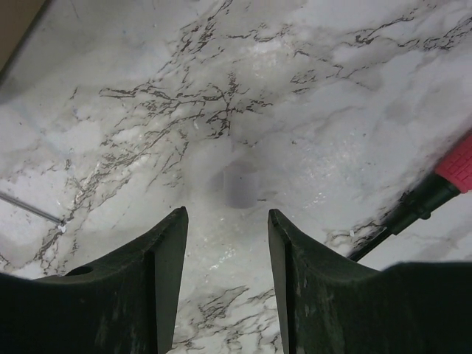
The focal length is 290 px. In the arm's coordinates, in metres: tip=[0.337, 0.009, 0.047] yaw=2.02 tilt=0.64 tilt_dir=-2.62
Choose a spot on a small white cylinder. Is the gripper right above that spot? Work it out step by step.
Small white cylinder: at (240, 175)
Where the gripper would land: (232, 197)
Gap right in the picture ~ 0.005 m
Gap up in the picture ~ 0.014 m
Picture right, in the arm's axes = (cos(yaw), sin(yaw)) = (cos(2.02), sin(2.02)) = (-0.434, 0.901)
Picture up, in the arm's axes = (-sin(yaw), cos(yaw)) = (-0.901, -0.434)
Move = gap right * picture right + gap up * picture up = 0.005 * (-0.434, 0.901) + 0.014 * (-0.901, -0.434) = (-0.015, -0.002) m
Target = tip + move = (0.337, 0.009) + (-0.015, -0.002) = (0.322, 0.007) m
Distance to move = sqrt((-0.015)**2 + (-0.002)**2) = 0.015 m
Lined up (within 0.02 m)? 0.015 < 0.02, so yes
